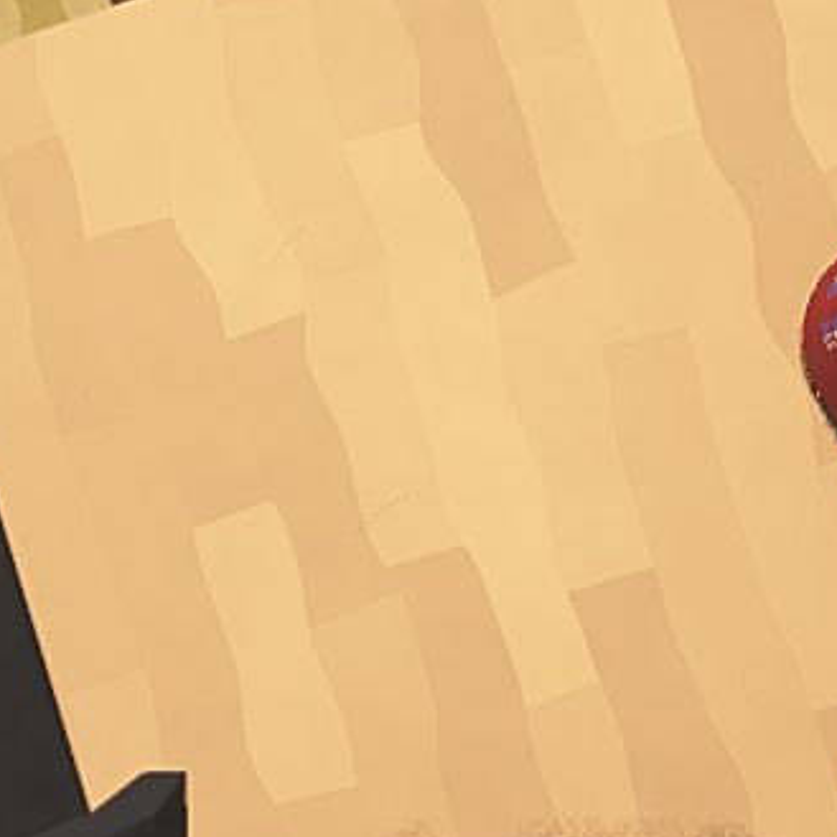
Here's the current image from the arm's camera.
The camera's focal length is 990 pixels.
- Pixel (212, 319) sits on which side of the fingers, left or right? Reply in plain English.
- Looks like left.
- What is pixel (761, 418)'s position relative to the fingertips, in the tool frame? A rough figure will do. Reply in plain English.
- To get to pixel (761, 418): 101 mm to the right, 62 mm up and 208 mm forward.
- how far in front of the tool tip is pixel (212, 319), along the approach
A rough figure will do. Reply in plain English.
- 213 mm from the fingertips.
